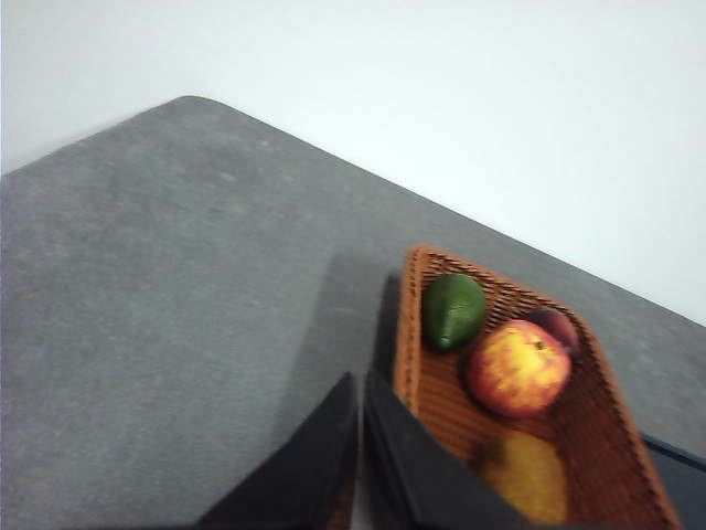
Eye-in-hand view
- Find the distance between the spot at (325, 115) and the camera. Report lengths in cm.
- The distance between the lens and the spot at (325, 115) is 71.0 centimetres.
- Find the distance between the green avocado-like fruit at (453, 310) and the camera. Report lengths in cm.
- The distance between the lens and the green avocado-like fruit at (453, 310) is 41.3 centimetres.
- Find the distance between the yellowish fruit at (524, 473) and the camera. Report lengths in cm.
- The distance between the lens and the yellowish fruit at (524, 473) is 30.0 centimetres.
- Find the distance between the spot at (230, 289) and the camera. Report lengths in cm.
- The distance between the lens and the spot at (230, 289) is 40.6 centimetres.
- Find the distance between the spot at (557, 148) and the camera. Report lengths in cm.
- The distance between the lens and the spot at (557, 148) is 70.0 centimetres.
